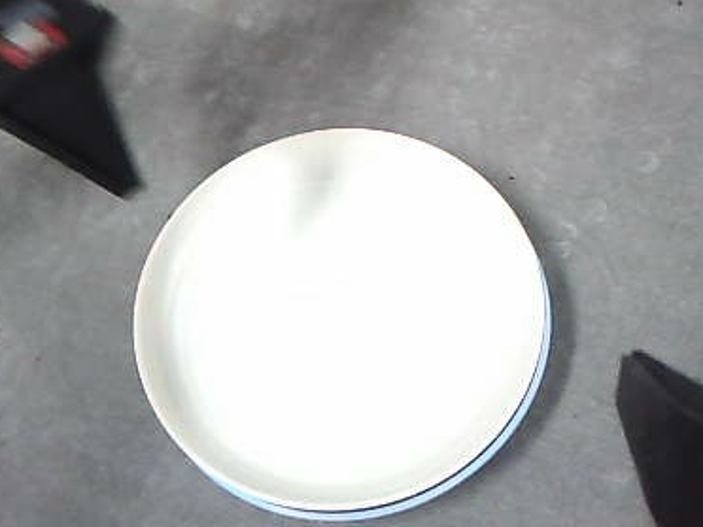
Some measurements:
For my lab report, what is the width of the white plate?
roughly 20.8 centimetres
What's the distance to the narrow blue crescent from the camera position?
roughly 38.7 centimetres
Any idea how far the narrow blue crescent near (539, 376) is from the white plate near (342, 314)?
roughly 10.5 centimetres
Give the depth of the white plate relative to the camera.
roughly 44.4 centimetres
